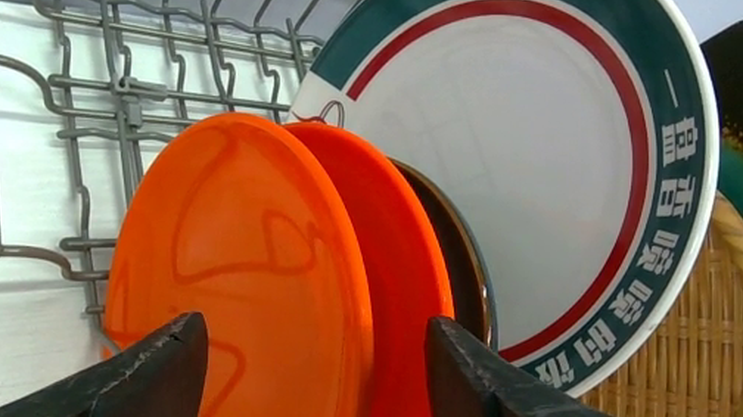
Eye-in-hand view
fingertip distance (the orange plates at [242, 347]) = 0.043 metres
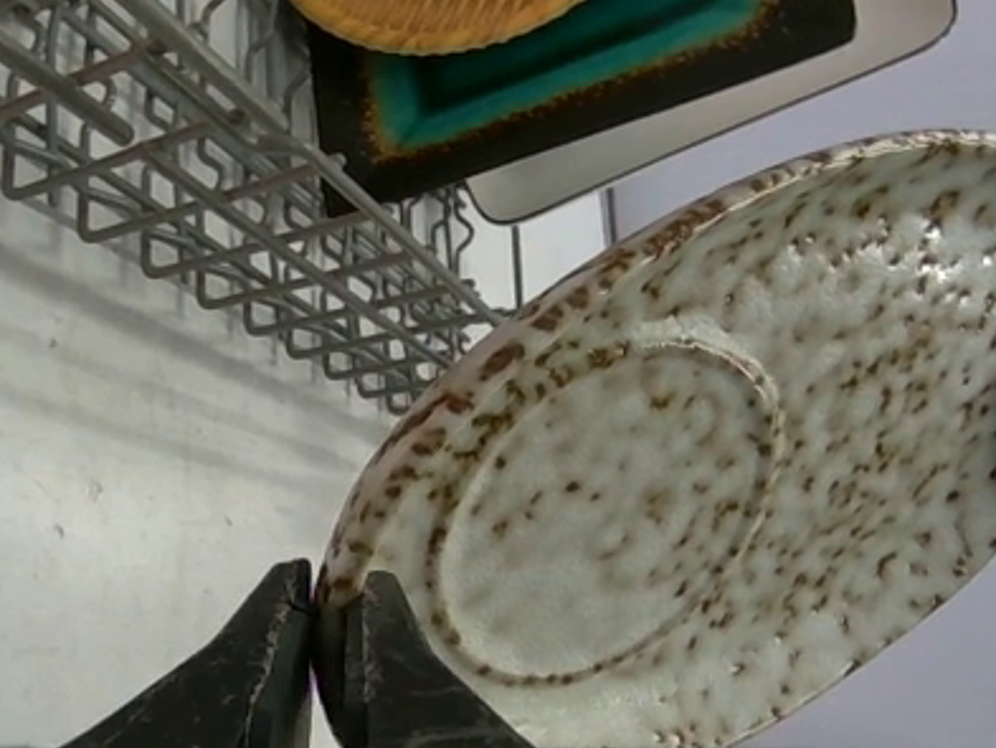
fingertip distance (the speckled grey plate at [721, 447]) = 0.070 metres
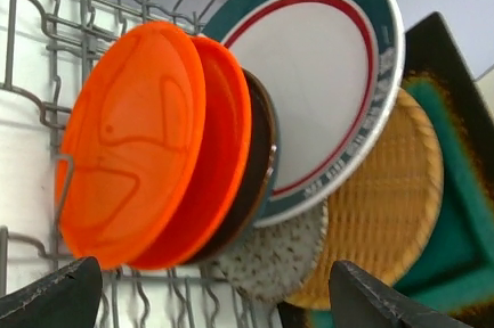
fingertip distance (the wood-tone round at [391, 215]) = 0.190 metres
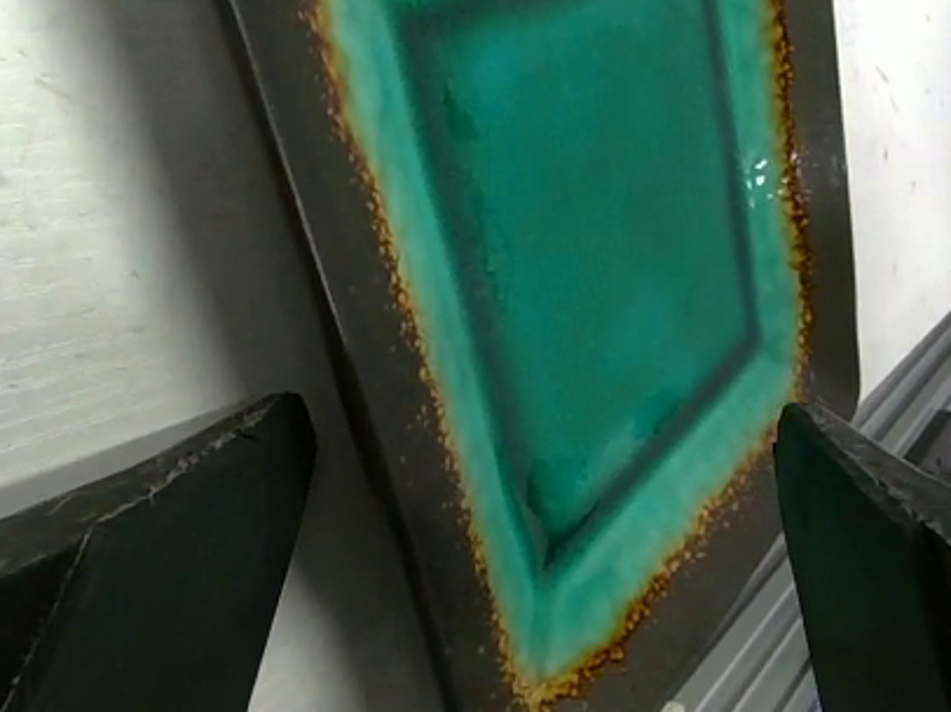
fingertip distance (the plate at [563, 216]) = 0.060 metres
